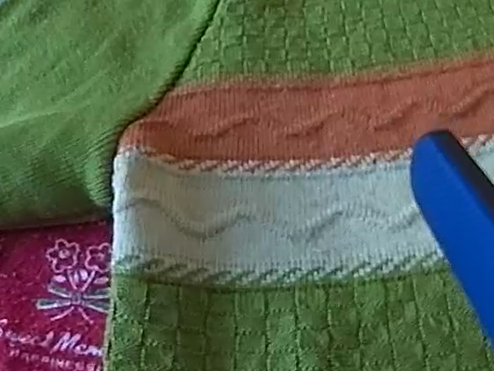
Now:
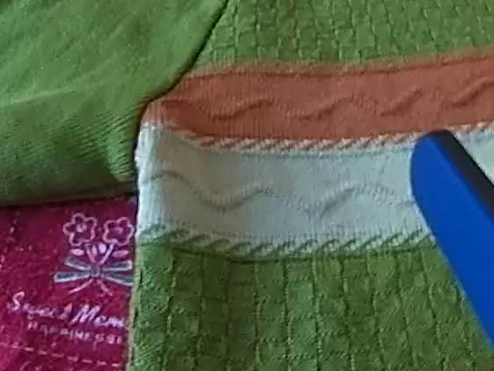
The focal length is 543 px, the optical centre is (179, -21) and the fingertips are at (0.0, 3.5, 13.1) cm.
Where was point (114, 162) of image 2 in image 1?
[92, 188]
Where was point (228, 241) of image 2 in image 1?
[207, 271]
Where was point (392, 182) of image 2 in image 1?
[384, 204]
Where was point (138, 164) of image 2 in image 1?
[114, 191]
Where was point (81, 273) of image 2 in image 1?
[62, 300]
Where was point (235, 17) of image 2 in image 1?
[221, 29]
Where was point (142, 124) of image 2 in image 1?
[118, 150]
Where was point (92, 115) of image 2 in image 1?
[70, 139]
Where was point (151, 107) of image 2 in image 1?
[128, 130]
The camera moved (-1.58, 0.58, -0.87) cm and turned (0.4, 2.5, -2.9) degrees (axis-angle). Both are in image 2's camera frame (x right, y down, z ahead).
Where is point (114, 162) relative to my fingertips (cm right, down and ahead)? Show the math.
Same point in image 1: (92, 188)
Lens distortion: significant, but it mostly cancels in the depth
Corrected for the turn = (92, 188) rotated by (-0.4, -2.5, 2.9) degrees = (57, 189)
Shift in x = 57 - 114 = -57 px
Pixels from centre = 57 - 179 = -122 px
Depth = (focal length * move right - pixels from centre * move ahead) / shift = (543 * (-1.58) - (-122) * (-0.87)) / (-57) = (-857.94 - 106.14) / (-57) = -964.08 / (-57) = 16.9 cm
Right of the camera ≈ -2.1 cm
Down from the camera ≈ 6.0 cm
From the fingertips = (right, down, depth) - fingertips = (-2.1, 6.0, 16.9) - (0.0, 3.5, 13.1) = (-2.1, 2.5, 3.8) cm
Between the fingers? no
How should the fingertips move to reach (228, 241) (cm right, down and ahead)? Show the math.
Same point in image 1: (207, 271)
Lens distortion: significant, but it mostly cancels in the depth
Corrected for the turn = (207, 271) rotated by (-0.4, -2.5, 2.9) degrees = (168, 276)
Shift in x = 168 - 228 = -60 px
Pixels from centre = 168 - 179 = -11 px
Depth = (focal length * move right - pixels from centre * move ahead) / shift = (543 * (-1.58) - (-11) * (-0.87)) / (-60) = (-857.94 - 9.57) / (-60) = -867.51 / (-60) = 14.5 cm
Right of the camera ≈ 1.4 cm
Down from the camera ≈ 7.7 cm
From the fingertips = (right, down, depth) - fingertips = (1.4, 7.7, 14.5) - (0.0, 3.5, 13.1) = (1.4, 4.2, 1.4) cm
Between the fingers? no
